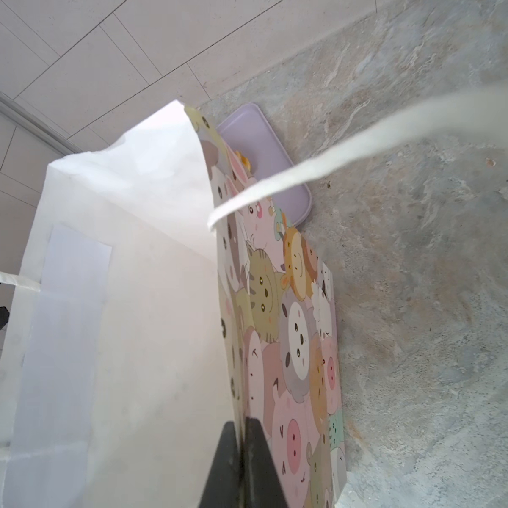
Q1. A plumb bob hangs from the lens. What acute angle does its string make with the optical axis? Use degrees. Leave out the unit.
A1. 35

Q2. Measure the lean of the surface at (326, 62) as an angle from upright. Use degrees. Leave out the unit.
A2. 90

